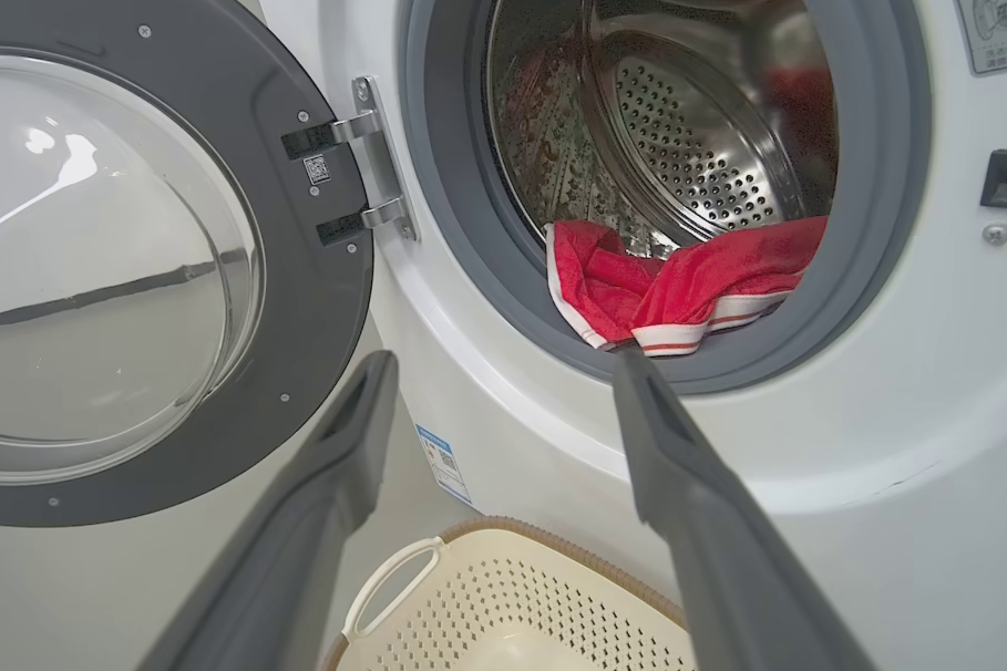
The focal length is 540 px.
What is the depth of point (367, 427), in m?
0.082
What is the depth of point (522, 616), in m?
0.508
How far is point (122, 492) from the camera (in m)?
0.433
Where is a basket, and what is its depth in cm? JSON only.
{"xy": [520, 608], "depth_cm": 50.6}
